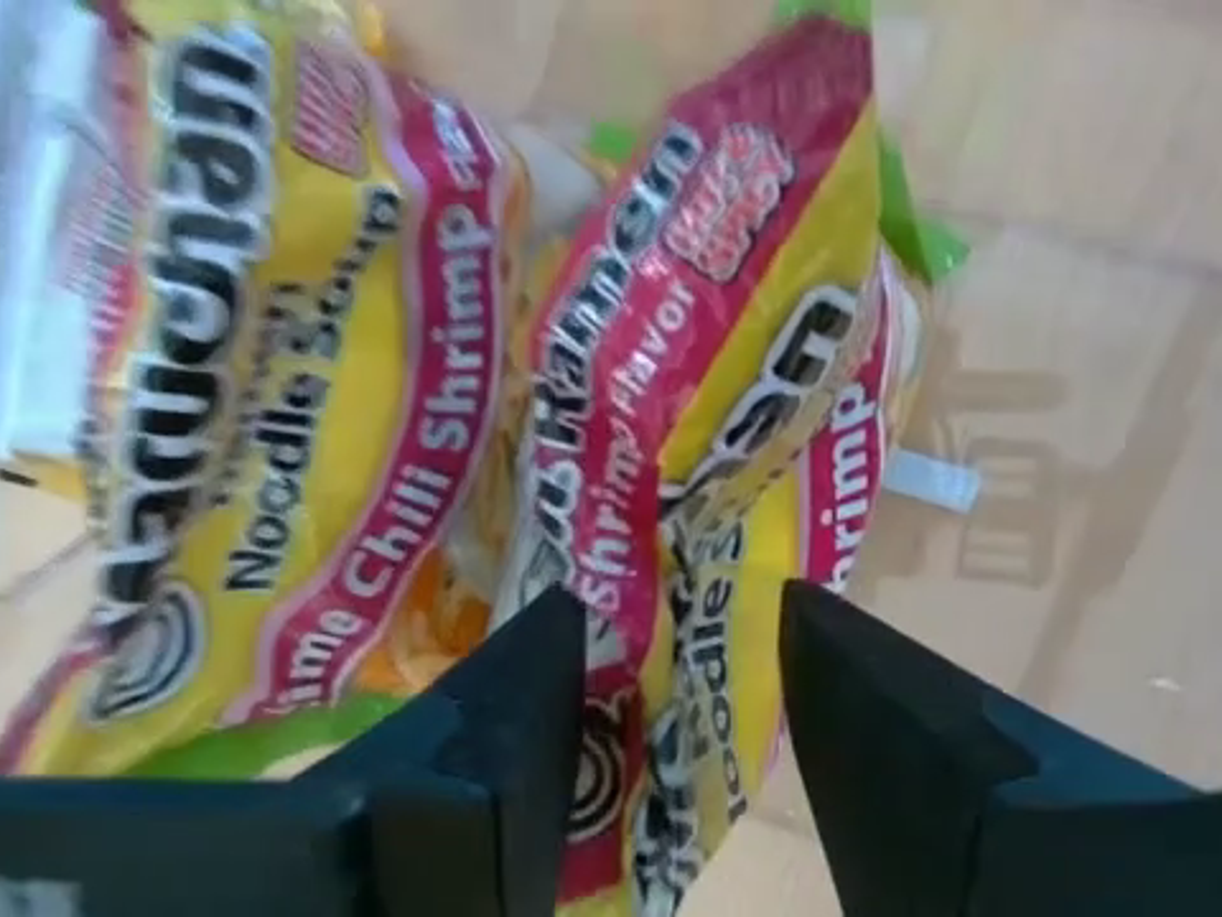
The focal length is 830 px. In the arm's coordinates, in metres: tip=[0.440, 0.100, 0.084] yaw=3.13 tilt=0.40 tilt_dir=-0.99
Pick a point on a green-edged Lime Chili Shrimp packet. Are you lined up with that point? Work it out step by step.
Green-edged Lime Chili Shrimp packet: pixel (714, 436)
Going straight down, the gripper lands at: (679, 610)
Gap right in the picture ~ 0.007 m
Gap up in the picture ~ 0.023 m
Picture right, in the arm's axes = (cos(yaw), sin(yaw)) = (cos(3.13), sin(3.13)) = (-1.000, 0.012)
Picture up, in the arm's axes = (-sin(yaw), cos(yaw)) = (-0.012, -1.000)
Move = gap right * picture right + gap up * picture up = 0.007 * (-1.000, 0.012) + 0.023 * (-0.012, -1.000) = (-0.007, -0.023) m
Target = tip + move = (0.440, 0.100) + (-0.007, -0.023) = (0.433, 0.077) m
Length of the move = sqrt((-0.007)**2 + (-0.023)**2) = 0.024 m
Lined up (within 0.02 m)? 0.024 >= 0.02, so no
